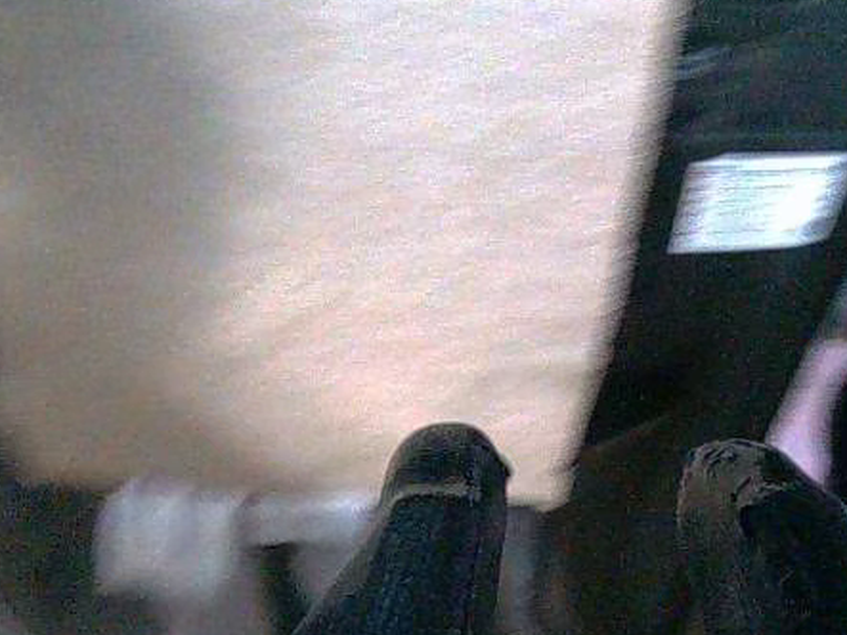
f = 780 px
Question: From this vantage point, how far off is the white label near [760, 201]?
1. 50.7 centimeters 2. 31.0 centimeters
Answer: 2

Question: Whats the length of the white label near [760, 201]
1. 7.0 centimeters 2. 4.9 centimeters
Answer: 1

